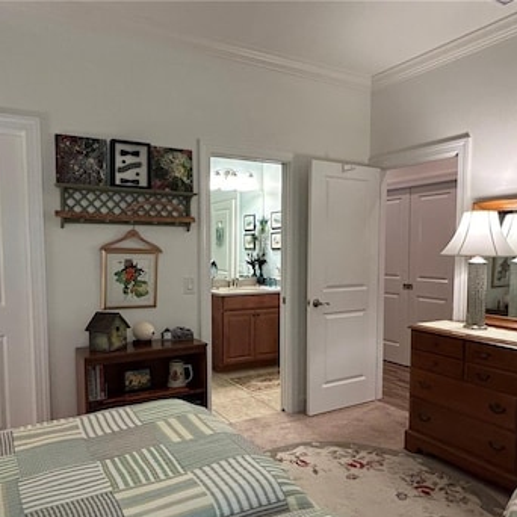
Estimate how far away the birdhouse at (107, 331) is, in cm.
312.3
